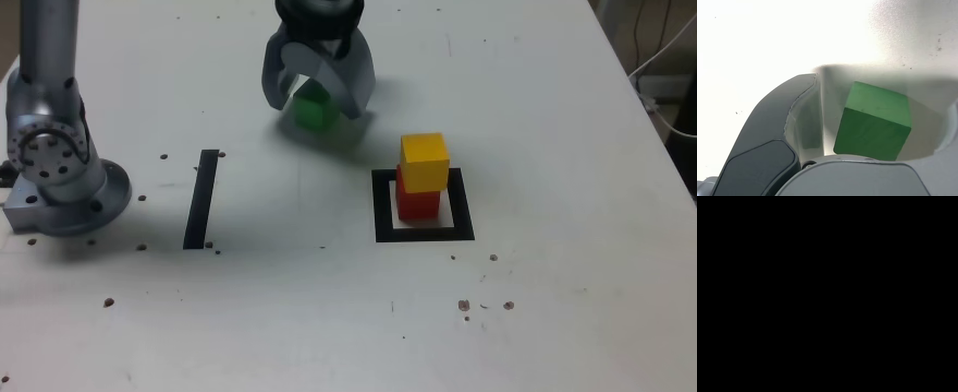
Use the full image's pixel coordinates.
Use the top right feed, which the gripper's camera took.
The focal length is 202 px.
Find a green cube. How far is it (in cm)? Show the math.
Position in the image: (875, 121)
Opposite edges: (842, 115), (908, 134)
Span in pixels = sqrt((908 - 842)^2 + (134 - 115)^2) = 69 px
Actual span: about 4.0 cm
Depth = focal length * actual span / span in pixels = 202 * 4.0 / 69 = 11.7 cm
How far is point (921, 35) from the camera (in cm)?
12.6
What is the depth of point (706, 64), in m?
0.194
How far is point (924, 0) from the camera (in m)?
0.116
